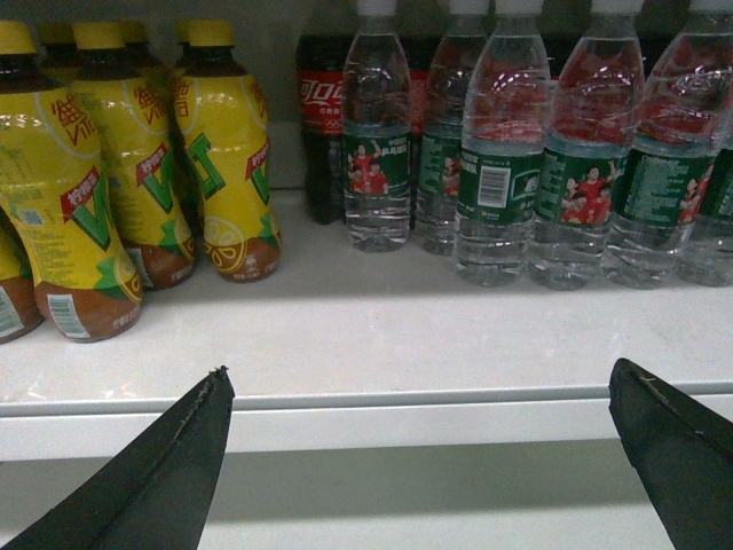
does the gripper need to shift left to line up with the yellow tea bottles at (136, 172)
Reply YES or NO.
YES.
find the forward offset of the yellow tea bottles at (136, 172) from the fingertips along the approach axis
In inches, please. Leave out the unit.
10
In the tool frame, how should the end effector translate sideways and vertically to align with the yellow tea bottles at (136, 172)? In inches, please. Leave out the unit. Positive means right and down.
[-7, 1]
